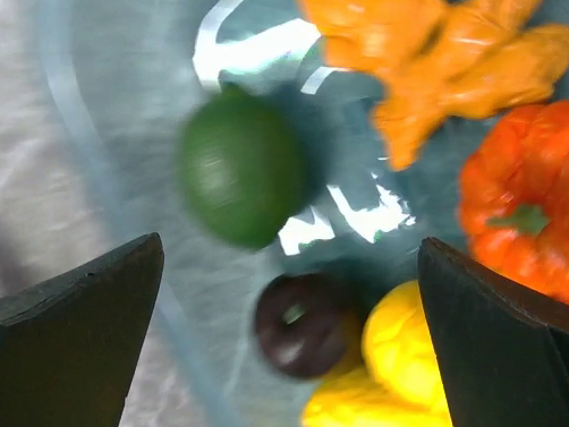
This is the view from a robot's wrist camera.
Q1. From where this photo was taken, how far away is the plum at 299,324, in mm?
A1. Approximately 223 mm

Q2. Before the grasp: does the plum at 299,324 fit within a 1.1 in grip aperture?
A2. No

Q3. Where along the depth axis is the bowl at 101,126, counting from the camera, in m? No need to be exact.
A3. Approximately 0.31 m

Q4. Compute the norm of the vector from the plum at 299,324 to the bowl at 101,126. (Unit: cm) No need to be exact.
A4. Approximately 20 cm

